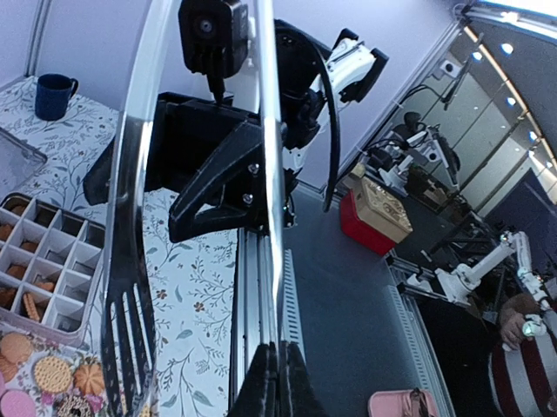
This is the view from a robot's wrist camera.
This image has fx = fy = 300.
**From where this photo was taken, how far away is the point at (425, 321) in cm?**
75.1 cm or so.

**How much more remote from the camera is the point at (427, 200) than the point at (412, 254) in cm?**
Just about 146.8 cm.

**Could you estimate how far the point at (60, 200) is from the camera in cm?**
I'd say 42.3 cm.

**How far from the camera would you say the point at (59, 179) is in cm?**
44.9 cm or so.

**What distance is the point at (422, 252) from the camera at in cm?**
The point at (422, 252) sits about 319.0 cm away.

